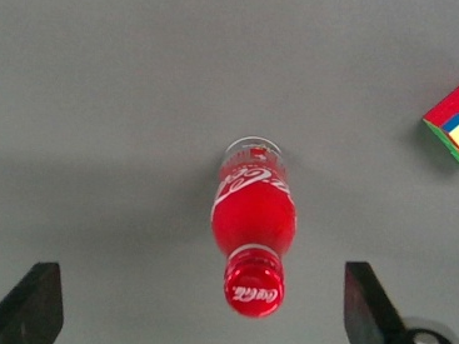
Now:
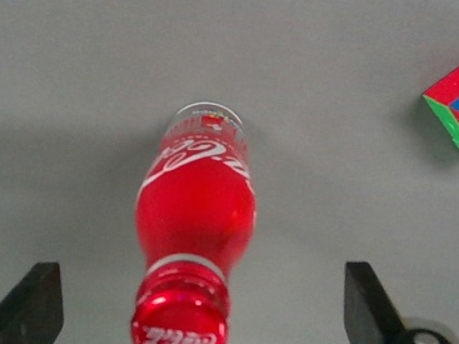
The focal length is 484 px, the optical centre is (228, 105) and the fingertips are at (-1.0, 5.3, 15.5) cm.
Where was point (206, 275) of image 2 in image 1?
[268, 255]
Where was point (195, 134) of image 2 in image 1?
[247, 164]
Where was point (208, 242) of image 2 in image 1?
[266, 236]
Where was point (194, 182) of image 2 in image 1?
[252, 198]
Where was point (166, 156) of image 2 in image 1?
[230, 182]
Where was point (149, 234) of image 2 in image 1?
[225, 235]
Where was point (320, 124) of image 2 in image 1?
[342, 147]
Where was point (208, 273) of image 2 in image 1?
[269, 254]
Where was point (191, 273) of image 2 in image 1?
[259, 254]
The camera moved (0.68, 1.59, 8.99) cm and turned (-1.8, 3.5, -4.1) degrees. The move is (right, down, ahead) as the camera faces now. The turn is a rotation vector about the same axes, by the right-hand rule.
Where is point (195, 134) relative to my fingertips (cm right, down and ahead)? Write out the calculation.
Match in image 1: (247, 164)
Lens distortion: small
Corrected for the turn = (247, 164) rotated by (1.8, -3.5, 4.1) degrees = (214, 149)
Parallax in x = 214 − 195 = 19 px
Pixels from centre = 214 − 228 = -14 px
Depth = (focal length × move right − pixels from centre × move ahead) / parallax = (484 × 0.68 − (-14) × 8.99) / 19 = (329.12 − (-125.86)) / 19 = 454.98 / 19 = 23.9 cm
Right of the camera = (x − centre x) × depth / focal length = (195 − 228) × 23.9 / 484 = -1.6 cm
Down from the camera = (y − centre y) × depth / focal length = (134 − 105) × 23.9 / 484 = 1.4 cm
Offset = (right, down, depth) − fingertips = (-1.6, 1.4, 23.9) − (-1.0, 5.3, 15.5) = (-0.6, -3.9, 8.4) cm
If I closed now, would that point be between the fingertips? no
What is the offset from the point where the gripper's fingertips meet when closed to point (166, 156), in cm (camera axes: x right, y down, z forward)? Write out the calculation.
Match in image 1: (230, 182)
Lens distortion: small
Corrected for the turn = (230, 182) rotated by (1.8, -3.5, 4.1) degrees = (196, 166)
Parallax in x = 196 − 166 = 30 px
Pixels from centre = 196 − 228 = -32 px
Depth = (focal length × move right − pixels from centre × move ahead) / parallax = (484 × 0.68 − (-32) × 8.99) / 30 = (329.12 − (-287.68)) / 30 = 616.8 / 30 = 20.6 cm
Right of the camera = (x − centre x) × depth / focal length = (166 − 228) × 20.6 / 484 = -2.6 cm
Down from the camera = (y − centre y) × depth / focal length = (156 − 105) × 20.6 / 484 = 2.2 cm
Offset = (right, down, depth) − fingertips = (-2.6, 2.2, 20.6) − (-1.0, 5.3, 15.5) = (-1.6, -3.1, 5.1) cm
If I closed now, would that point be between the fingertips? no
